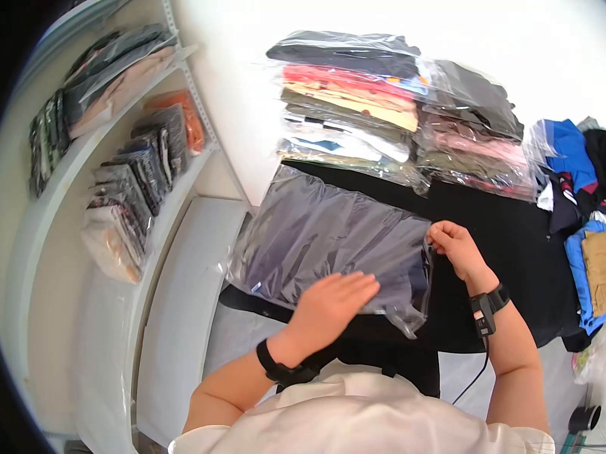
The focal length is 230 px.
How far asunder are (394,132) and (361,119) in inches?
3.22

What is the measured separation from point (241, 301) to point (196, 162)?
25.19 inches

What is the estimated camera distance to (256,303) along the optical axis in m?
0.396

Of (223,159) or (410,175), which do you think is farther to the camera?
(223,159)

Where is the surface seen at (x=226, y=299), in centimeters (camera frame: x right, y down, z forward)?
(-15.3, 14.0, 42.6)

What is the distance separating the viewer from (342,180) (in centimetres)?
58.1

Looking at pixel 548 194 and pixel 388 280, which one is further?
pixel 548 194

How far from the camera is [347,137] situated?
474mm

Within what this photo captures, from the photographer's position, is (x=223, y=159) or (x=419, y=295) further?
(x=223, y=159)

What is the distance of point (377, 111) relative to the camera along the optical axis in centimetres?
39.9

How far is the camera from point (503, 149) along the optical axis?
36.8 centimetres

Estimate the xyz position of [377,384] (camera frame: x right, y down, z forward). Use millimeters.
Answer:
(106, 244, 286)

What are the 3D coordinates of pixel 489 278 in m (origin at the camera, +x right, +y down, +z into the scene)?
(0.285, 0.079, 0.269)

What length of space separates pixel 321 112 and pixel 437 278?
0.451m

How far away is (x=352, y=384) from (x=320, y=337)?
10.7 centimetres

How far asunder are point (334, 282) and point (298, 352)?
0.117 metres

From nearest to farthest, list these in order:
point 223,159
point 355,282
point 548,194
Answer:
point 355,282 < point 548,194 < point 223,159

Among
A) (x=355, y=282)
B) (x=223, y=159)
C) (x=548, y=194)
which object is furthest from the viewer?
(x=223, y=159)

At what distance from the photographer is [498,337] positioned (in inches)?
8.97

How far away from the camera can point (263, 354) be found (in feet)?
0.983

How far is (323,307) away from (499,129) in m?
0.494

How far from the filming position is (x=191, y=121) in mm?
741

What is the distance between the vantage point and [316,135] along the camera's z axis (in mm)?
484
